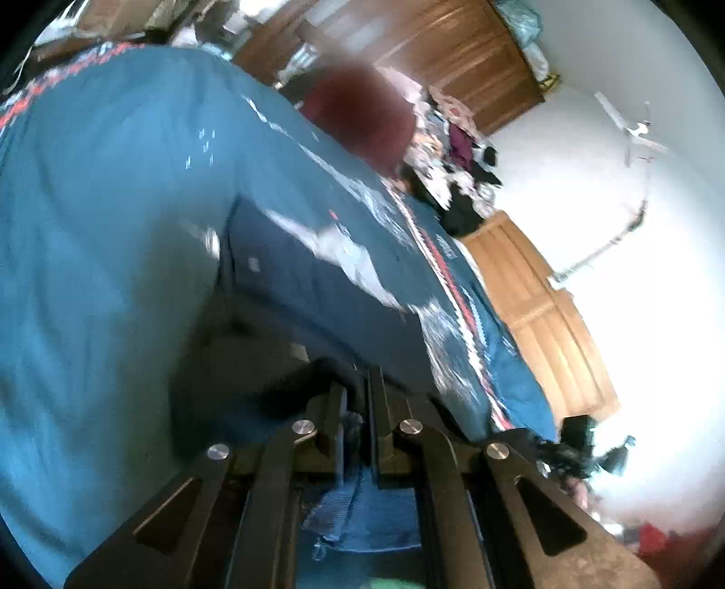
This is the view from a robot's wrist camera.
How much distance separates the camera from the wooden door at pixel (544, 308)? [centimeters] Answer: The camera is 133.0 centimeters from the wooden door at pixel (544, 308).
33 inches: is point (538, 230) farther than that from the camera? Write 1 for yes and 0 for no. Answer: 1
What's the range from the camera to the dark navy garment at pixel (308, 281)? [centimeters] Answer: The camera is 41.1 centimeters from the dark navy garment at pixel (308, 281).
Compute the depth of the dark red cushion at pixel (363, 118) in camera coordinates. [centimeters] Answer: It's roughly 134.5 centimeters from the lens.
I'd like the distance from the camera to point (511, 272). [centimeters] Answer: 153.9 centimeters, roughly.
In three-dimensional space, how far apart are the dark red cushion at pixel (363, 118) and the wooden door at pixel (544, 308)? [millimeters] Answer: About 1476 millimeters apart.
